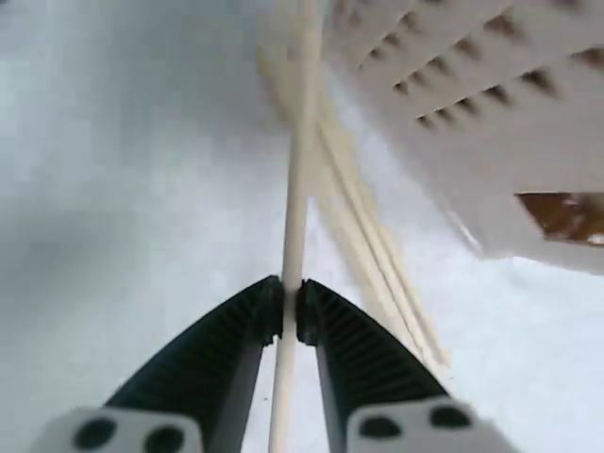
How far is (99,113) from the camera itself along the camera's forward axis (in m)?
0.18

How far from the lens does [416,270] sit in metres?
0.20

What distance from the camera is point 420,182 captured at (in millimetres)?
200

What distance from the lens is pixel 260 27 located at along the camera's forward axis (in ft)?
0.60

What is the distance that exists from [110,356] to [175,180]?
0.271 ft

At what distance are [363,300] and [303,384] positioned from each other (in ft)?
0.16

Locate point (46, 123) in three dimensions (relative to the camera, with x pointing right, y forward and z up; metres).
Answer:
(-0.108, 0.174, 0.042)

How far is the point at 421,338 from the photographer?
20.6cm

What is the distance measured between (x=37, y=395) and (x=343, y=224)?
0.505ft

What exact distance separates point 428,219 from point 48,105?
0.17 m

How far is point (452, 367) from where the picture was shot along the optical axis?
20.9 cm

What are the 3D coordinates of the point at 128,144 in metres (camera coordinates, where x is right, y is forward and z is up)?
(-0.077, 0.179, 0.034)

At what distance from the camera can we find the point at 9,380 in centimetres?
18.3

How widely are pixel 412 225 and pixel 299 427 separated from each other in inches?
4.35

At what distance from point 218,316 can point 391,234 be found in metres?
0.11

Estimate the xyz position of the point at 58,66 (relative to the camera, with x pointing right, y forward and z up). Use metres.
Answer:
(-0.102, 0.172, 0.065)

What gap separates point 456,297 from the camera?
206 millimetres

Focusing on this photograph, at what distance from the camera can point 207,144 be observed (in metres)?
0.18
